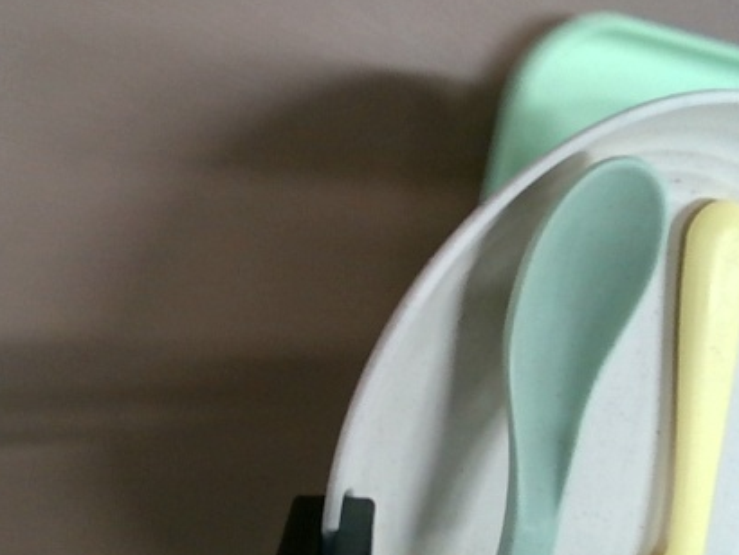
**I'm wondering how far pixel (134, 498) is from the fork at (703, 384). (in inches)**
6.8 inches.

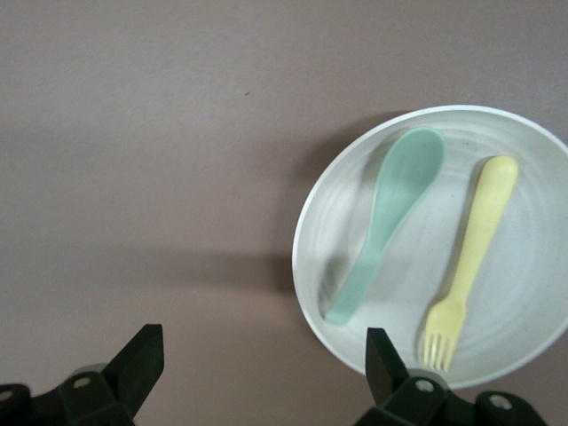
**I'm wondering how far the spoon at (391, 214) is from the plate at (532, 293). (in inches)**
5.0 inches.

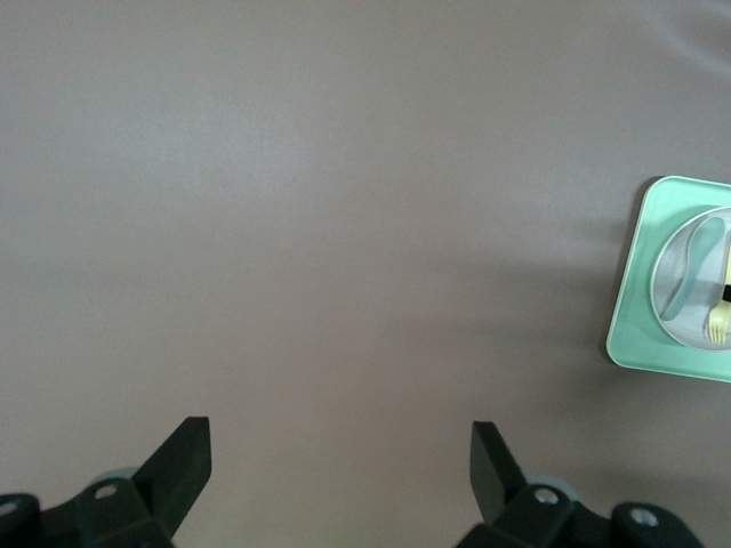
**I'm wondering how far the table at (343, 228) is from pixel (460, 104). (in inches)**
8.6 inches.

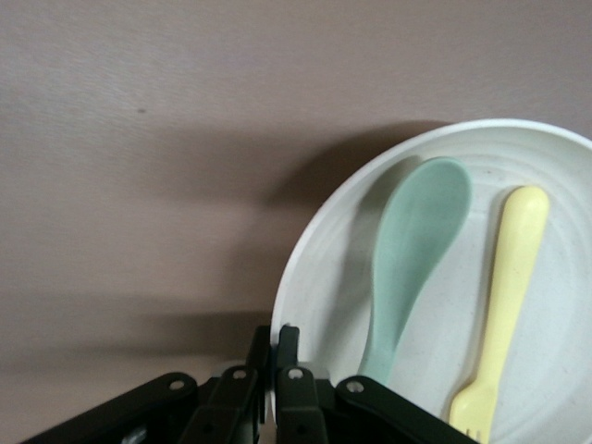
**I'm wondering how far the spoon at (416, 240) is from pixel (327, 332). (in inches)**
2.3 inches.

